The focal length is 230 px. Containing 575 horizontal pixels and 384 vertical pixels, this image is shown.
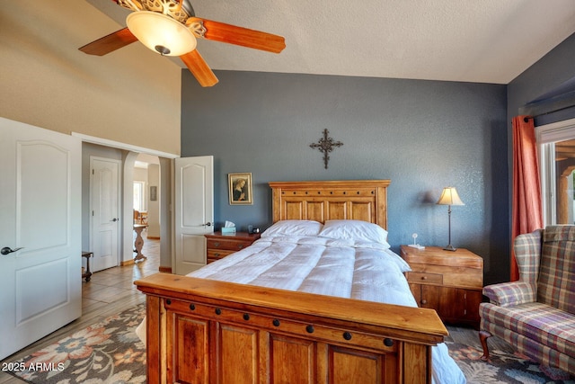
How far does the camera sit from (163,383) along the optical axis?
127cm

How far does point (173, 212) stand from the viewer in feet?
13.8

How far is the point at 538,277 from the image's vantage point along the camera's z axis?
79.0 inches

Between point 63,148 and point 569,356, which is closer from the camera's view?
point 569,356

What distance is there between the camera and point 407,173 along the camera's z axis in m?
3.10

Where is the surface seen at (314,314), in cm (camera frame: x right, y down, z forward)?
(11, 50, 96)

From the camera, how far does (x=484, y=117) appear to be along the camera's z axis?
9.53ft

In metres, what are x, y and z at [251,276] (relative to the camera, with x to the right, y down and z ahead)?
(-0.25, 0.57, 1.58)

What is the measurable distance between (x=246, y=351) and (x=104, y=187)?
15.5ft

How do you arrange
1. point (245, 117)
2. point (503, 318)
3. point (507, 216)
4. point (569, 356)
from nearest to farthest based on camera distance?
point (569, 356) → point (503, 318) → point (507, 216) → point (245, 117)

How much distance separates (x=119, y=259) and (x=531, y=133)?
6.61 meters

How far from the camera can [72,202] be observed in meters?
2.46

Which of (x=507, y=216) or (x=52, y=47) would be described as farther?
(x=507, y=216)

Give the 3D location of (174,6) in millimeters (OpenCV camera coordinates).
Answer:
(-629, -1033, 1307)

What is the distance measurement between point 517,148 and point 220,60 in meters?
3.95

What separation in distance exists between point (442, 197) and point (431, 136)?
2.79 ft

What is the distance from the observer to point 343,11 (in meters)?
2.11

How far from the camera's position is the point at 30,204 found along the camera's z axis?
6.88ft

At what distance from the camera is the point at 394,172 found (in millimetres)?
3139

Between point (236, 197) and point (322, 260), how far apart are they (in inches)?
85.0

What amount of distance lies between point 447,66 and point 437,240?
2.09 m

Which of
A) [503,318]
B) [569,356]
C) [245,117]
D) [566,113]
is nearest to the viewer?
[569,356]

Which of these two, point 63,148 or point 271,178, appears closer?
point 63,148
